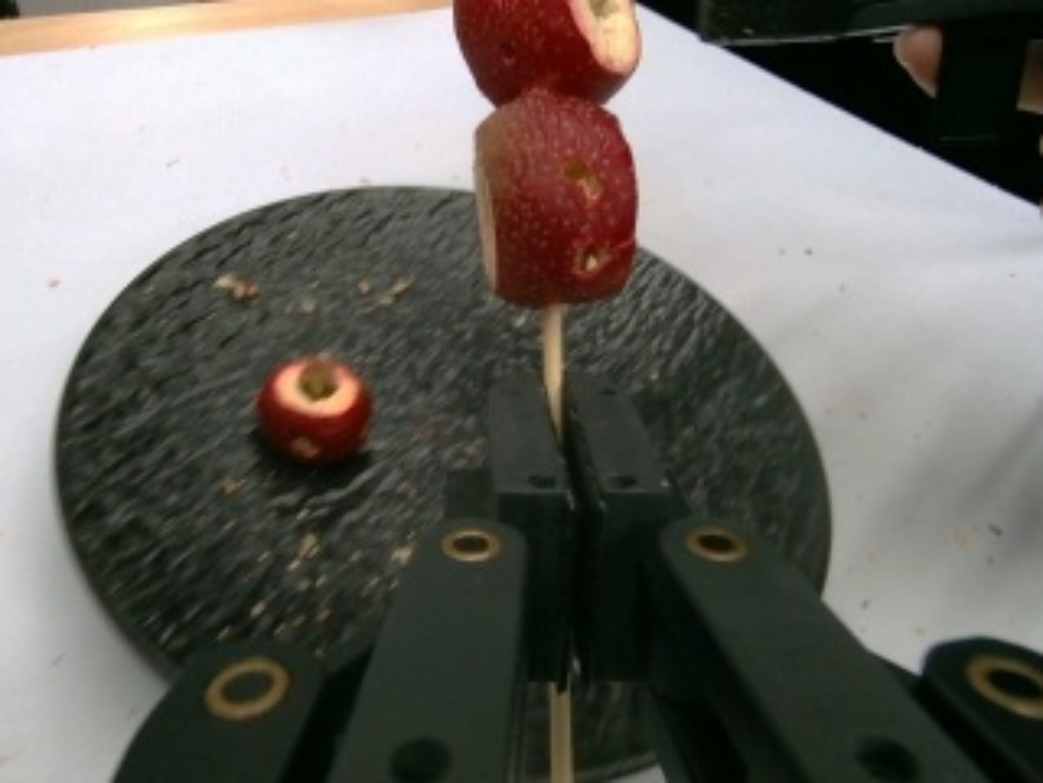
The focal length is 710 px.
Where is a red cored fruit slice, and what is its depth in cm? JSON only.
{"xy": [552, 154], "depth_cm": 8.2}
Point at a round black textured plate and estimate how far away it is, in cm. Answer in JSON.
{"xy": [242, 546], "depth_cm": 16.4}
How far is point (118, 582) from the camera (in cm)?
14.5
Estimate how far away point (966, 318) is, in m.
0.316
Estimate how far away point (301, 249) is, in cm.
24.1
